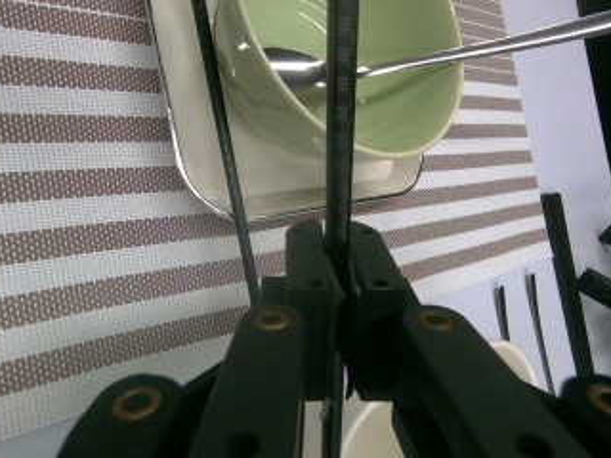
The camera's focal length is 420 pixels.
Query: Which is the closer of the two, the green bowl at <380, 105> or point <434, 176>?
Result: the green bowl at <380, 105>
Query: Of point <140, 46> and point <422, 77>, which is a longer way from the camera?
Result: point <422, 77>
Query: Depth to the loose chopstick at <224, 155>, please. Use inches.
Result: 6.9 inches
Query: Would you say point <14, 376> lies more than 9.6 inches from where the camera is? Reply YES or NO.
Result: NO
Query: Estimate the distance from the camera to point <566, 229>. Use inches.
Result: 14.6 inches
Query: Tell me how far into the scene point <245, 247> sits, measured from the camera. Use inches.
Result: 6.9 inches
Query: Depth of point <600, 124> from the viewer? Use inches.
Result: 18.8 inches
Query: I'd like to know the distance between the loose chopstick at <224, 155> and the green bowl at <380, 105>. Use inches.
Result: 3.9 inches
